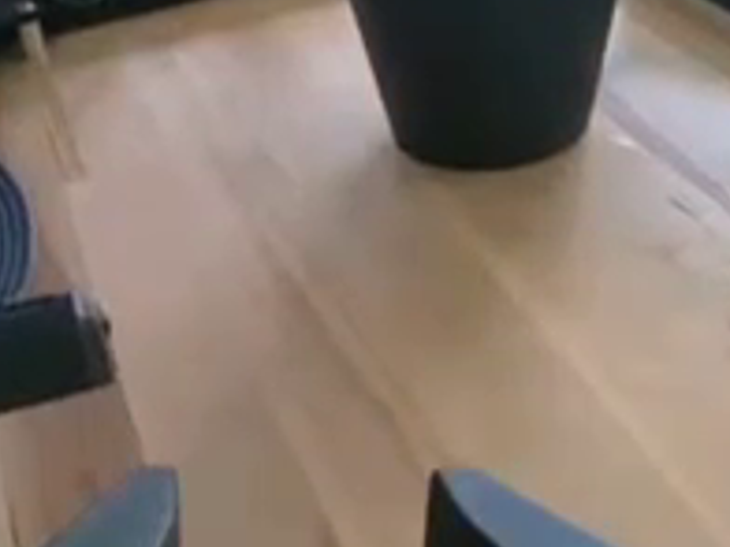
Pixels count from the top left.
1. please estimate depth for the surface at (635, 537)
32.6 cm.
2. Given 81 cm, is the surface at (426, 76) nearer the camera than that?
Yep.
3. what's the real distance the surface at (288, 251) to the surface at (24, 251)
10.6 cm.
